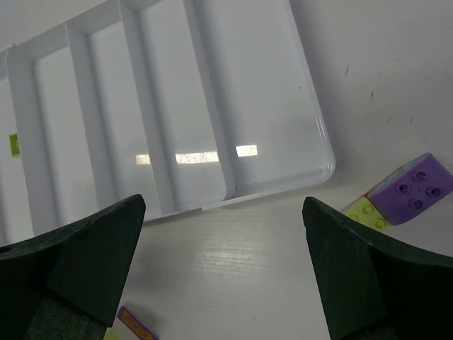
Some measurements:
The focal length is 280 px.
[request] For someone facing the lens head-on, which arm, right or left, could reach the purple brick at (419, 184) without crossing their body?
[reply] Left.
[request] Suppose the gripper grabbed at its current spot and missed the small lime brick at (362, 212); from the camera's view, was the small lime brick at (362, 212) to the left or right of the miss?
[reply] Right.
